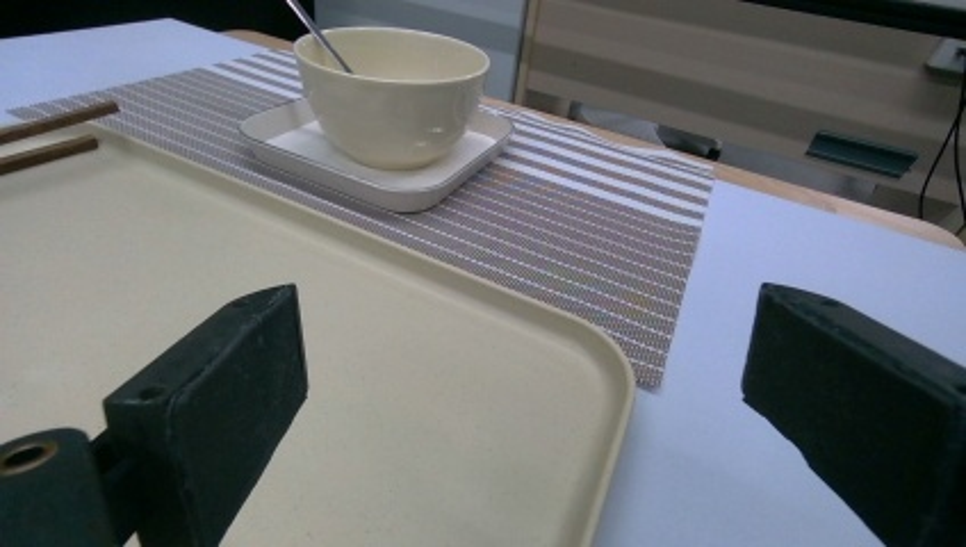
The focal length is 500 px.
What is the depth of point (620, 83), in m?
1.355
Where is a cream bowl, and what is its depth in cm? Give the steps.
Location: (393, 108)
Edges: (306, 98), (479, 98)
Size in pixels = 479 - 306 = 173 px
Real size ≈ 10.2 cm
Distance from the camera = focal length × real size / size in pixels = 500 × 10.2 / 173 = 29.5 cm
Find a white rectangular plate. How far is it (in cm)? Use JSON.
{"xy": [452, 443], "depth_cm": 17.0}
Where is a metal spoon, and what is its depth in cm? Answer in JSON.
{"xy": [313, 28], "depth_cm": 32.1}
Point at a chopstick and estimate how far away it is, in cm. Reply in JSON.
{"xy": [58, 153], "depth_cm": 28.7}
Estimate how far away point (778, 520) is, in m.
0.163
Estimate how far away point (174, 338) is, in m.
0.192
